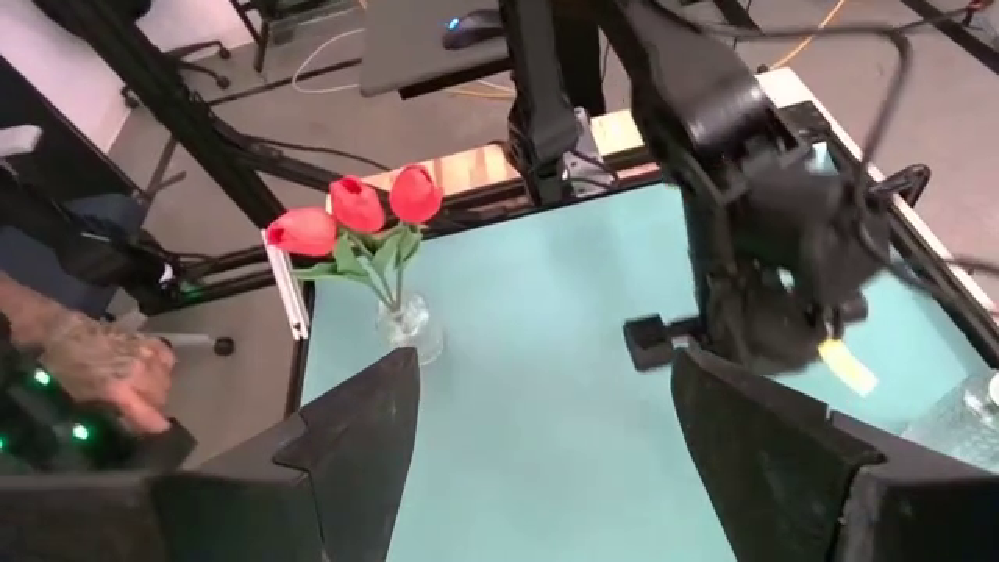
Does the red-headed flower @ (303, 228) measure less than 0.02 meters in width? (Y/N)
N
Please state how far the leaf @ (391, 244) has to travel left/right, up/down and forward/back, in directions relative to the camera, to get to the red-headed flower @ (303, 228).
left 0.044 meters, up 0.006 meters and back 0.061 meters
